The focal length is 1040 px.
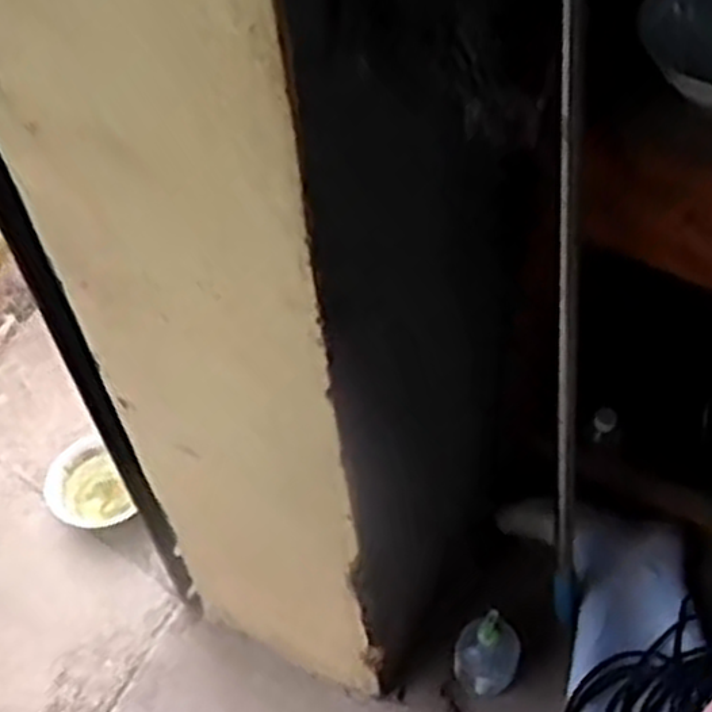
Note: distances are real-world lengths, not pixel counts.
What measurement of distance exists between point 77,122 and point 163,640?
0.99 meters

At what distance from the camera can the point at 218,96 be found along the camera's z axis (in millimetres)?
681

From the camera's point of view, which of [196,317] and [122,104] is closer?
[122,104]

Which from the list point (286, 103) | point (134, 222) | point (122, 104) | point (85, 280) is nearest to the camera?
point (286, 103)

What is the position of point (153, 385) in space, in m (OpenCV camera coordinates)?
(-0.198, 0.030, 1.040)

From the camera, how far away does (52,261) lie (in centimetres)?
95.5

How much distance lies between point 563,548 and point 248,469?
53.4cm

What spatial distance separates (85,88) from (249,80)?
0.15 metres

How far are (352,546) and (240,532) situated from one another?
174 millimetres

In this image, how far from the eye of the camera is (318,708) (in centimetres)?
145.4

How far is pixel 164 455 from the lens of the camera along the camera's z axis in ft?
3.84

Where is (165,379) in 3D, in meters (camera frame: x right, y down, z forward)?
(-0.182, 0.024, 1.016)

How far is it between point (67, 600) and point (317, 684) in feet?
1.42

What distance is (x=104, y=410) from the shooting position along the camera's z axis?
3.779 ft

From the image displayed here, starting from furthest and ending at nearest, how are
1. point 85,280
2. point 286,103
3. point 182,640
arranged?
1. point 182,640
2. point 85,280
3. point 286,103

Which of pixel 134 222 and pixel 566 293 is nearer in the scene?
pixel 134 222

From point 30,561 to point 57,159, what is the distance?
3.414ft

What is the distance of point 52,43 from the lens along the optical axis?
0.71 metres

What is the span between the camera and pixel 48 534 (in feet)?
5.61

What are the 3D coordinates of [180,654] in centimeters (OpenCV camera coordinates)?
(-25.9, 44.3, 152.9)

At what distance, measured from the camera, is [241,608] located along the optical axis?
1468 millimetres

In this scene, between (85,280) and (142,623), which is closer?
(85,280)

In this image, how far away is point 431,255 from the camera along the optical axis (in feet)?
3.78
